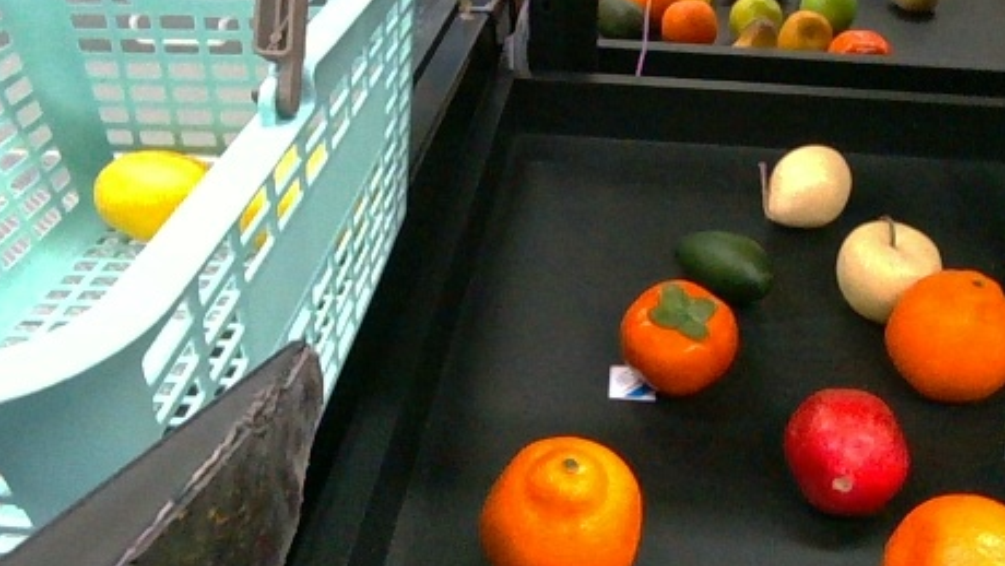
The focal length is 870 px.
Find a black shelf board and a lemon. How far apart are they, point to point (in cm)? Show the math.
Black shelf board: pixel (547, 405), depth ≈ 64.3 cm
Lemon: pixel (149, 193), depth ≈ 51.9 cm
Offset in the image plane ≈ 28.0 cm
Depth offset = 64.3 − 51.9 = 12.4 cm
Total distance = √(offset in the image plane² + depth offset²) = √(28.0² + 12.4²) = 30.6 cm
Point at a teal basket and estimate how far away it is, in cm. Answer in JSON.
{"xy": [219, 296], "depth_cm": 27.1}
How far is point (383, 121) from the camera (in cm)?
45.3
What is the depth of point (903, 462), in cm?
54.9
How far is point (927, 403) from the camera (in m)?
0.66
